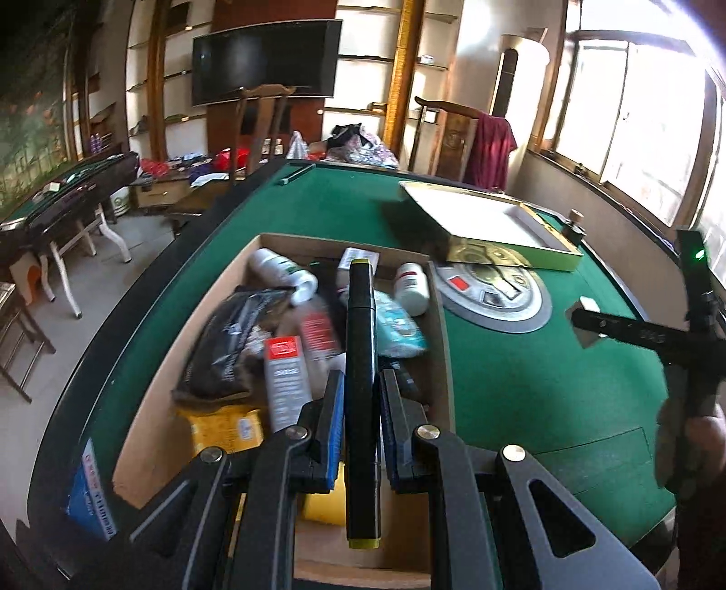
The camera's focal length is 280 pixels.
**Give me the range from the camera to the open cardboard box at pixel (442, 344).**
around 0.216 m

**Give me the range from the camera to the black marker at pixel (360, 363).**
around 0.120 m

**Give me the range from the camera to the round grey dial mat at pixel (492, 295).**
around 0.329 m

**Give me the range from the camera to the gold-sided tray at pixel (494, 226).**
around 0.498 m

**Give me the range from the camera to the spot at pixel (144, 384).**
around 0.181 m

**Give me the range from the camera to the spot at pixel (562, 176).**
around 1.317 m

